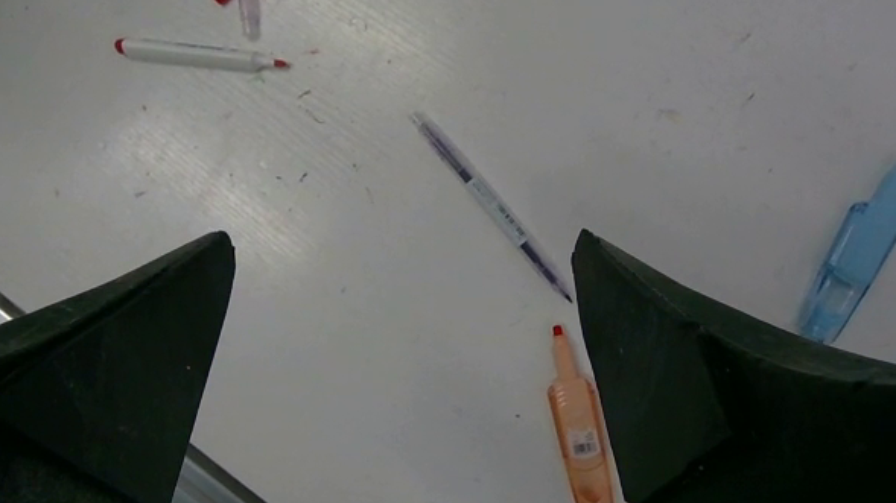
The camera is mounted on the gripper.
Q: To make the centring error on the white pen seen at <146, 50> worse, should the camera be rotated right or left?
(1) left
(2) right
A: 2
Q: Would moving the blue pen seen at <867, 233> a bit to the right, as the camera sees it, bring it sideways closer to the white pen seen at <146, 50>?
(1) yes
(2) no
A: 2
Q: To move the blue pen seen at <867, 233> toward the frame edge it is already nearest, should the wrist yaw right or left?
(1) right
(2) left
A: 2
